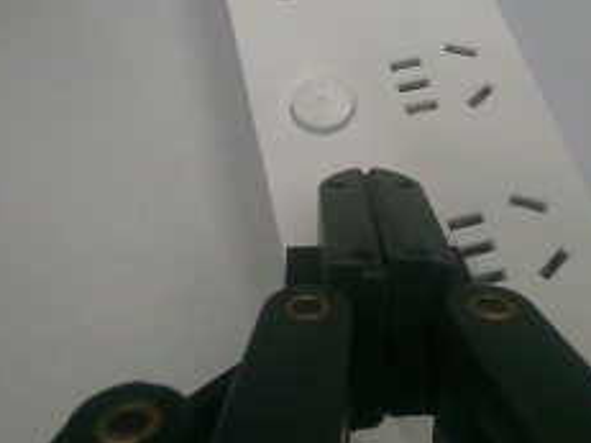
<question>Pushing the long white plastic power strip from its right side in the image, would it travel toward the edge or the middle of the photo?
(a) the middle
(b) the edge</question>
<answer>(a) the middle</answer>
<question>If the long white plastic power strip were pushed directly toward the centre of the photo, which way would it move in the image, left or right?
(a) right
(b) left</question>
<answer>(b) left</answer>
